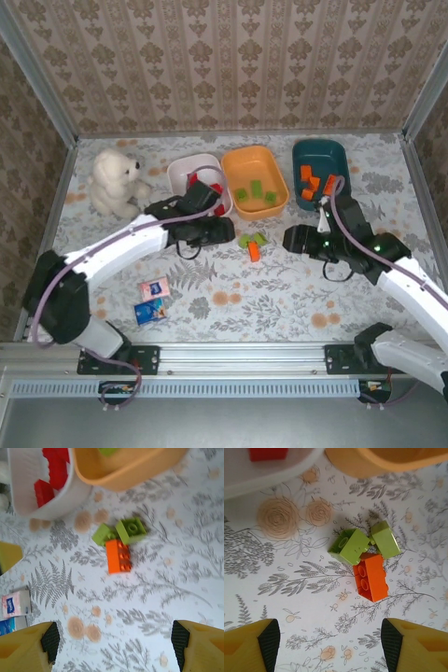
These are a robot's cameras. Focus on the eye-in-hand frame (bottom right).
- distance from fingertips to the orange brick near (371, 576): 103 mm
